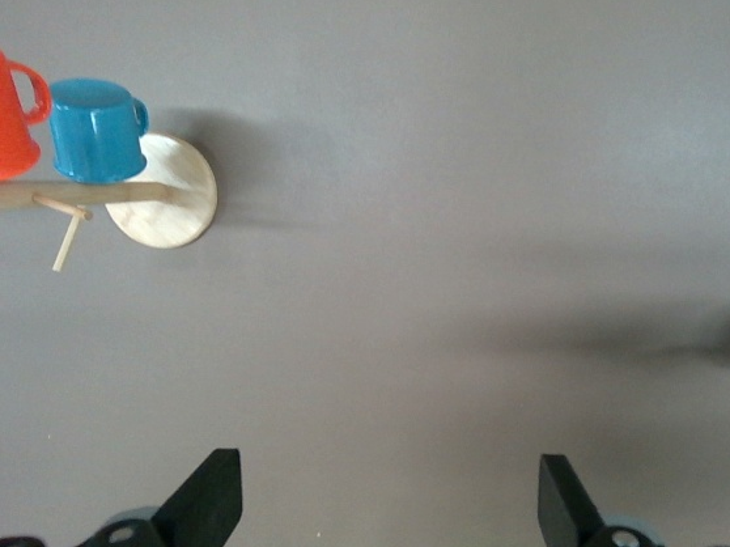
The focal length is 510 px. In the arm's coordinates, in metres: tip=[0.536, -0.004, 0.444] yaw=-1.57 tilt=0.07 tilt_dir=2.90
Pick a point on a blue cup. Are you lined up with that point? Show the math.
Blue cup: at (97, 121)
Spot straight below the gripper: (420, 283)
Error right in the image ≈ -0.266 m
Error up in the image ≈ 0.168 m
Image right, in the arm's axes = (cos(yaw), sin(yaw)) = (cos(-1.57), sin(-1.57)) = (0.001, -1.000)
Image up, in the arm's axes = (-sin(yaw), cos(yaw)) = (1.000, 0.001)
Move = error right * image right + error up * image up = -0.266 * (0.001, -1.000) + 0.168 * (1.000, 0.001) = (0.168, 0.266) m
New position = tip + move = (0.536, -0.004) + (0.168, 0.266) = (0.704, 0.262) m
Distance to move = sqrt(0.168^2 + 0.266^2) = 0.315 m
Lined up (within 0.02 m)? 0.315 >= 0.02, so no
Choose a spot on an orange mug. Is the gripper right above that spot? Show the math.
Orange mug: at (18, 148)
Spot straight below the gripper: (420, 283)
Error right in the image ≈ -0.255 m
Error up in the image ≈ 0.133 m
Image right, in the arm's axes = (cos(yaw), sin(yaw)) = (cos(-1.57), sin(-1.57)) = (0.001, -1.000)
Image up, in the arm's axes = (-sin(yaw), cos(yaw)) = (1.000, 0.001)
Move = error right * image right + error up * image up = -0.255 * (0.001, -1.000) + 0.133 * (1.000, 0.001) = (0.133, 0.255) m
New position = tip + move = (0.536, -0.004) + (0.133, 0.255) = (0.669, 0.251) m
Distance to move = sqrt(0.133^2 + 0.255^2) = 0.288 m
Lined up (within 0.02 m)? 0.288 >= 0.02, so no
